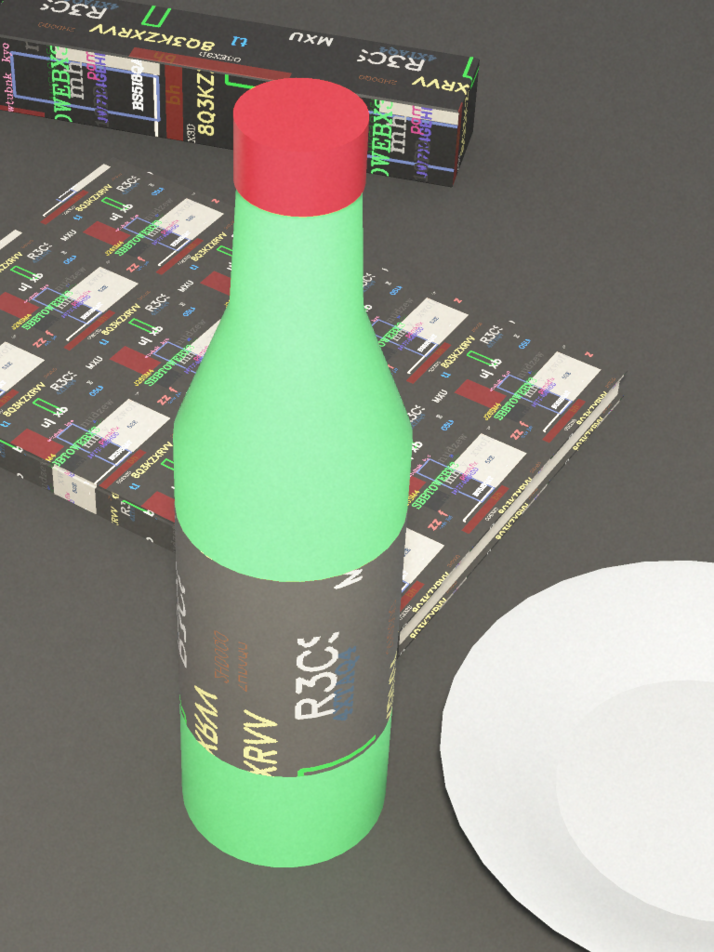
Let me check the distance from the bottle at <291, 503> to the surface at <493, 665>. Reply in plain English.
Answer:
Measured point to point, the bottle at <291, 503> and the surface at <493, 665> are 150 millimeters apart.
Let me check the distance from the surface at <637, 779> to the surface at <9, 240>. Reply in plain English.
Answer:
Measured point to point, the surface at <637, 779> and the surface at <9, 240> are 327 millimeters apart.
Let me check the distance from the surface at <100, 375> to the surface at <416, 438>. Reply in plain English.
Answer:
Measured point to point, the surface at <100, 375> and the surface at <416, 438> are 114 millimeters apart.
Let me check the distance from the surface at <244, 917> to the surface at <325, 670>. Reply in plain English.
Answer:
Measured point to point, the surface at <244, 917> and the surface at <325, 670> are 86 millimeters apart.
